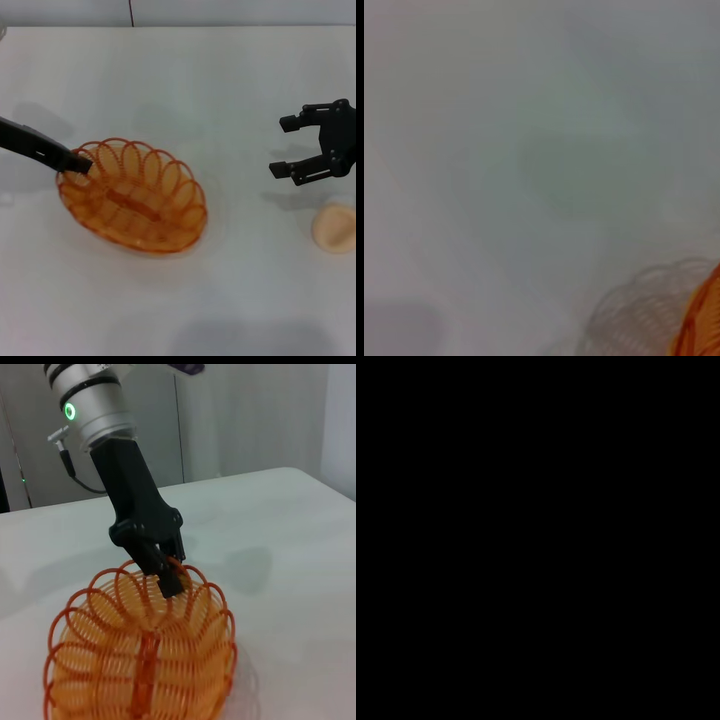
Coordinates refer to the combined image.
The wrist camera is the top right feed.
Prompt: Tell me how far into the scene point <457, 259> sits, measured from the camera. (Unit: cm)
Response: approximately 28cm

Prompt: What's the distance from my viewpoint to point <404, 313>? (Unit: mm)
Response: approximately 266mm

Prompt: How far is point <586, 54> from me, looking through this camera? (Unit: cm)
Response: approximately 37cm

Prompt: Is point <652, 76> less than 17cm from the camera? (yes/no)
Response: no

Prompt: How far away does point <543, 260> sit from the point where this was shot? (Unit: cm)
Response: approximately 29cm

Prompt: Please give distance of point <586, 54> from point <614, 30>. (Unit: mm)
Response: approximately 44mm

